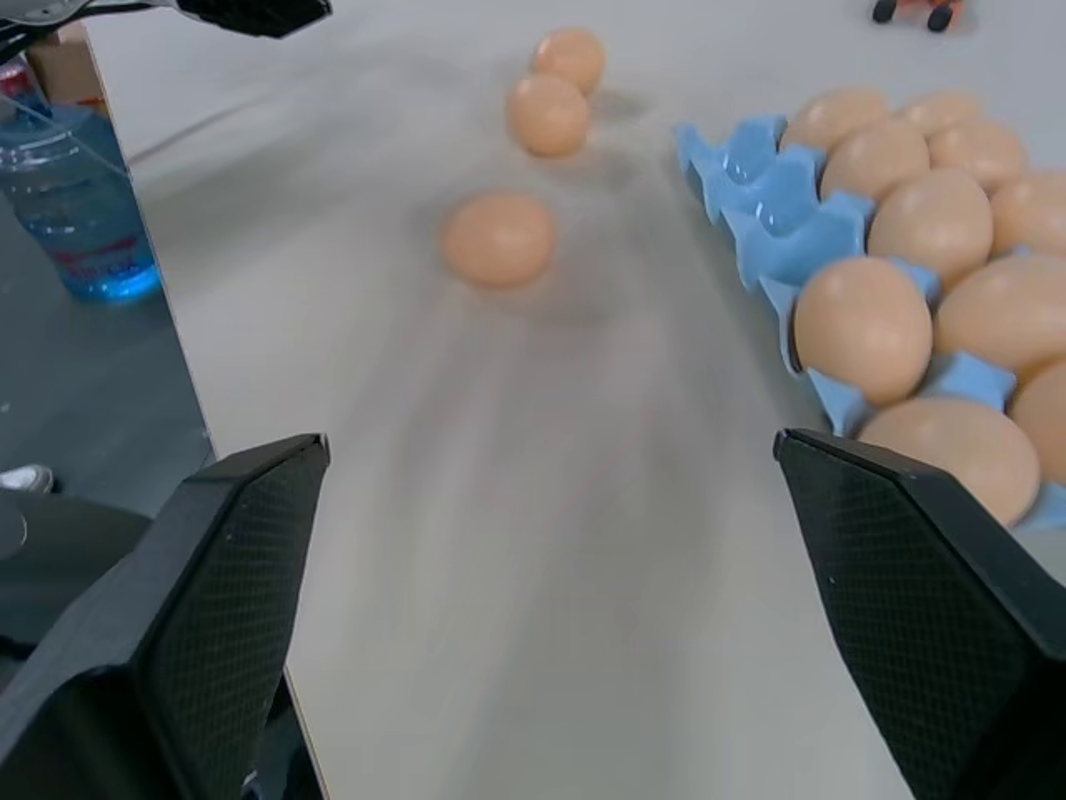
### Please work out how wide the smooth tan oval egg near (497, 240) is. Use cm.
4.8 cm wide.

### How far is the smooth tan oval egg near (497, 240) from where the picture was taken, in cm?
26.9 cm from the camera.

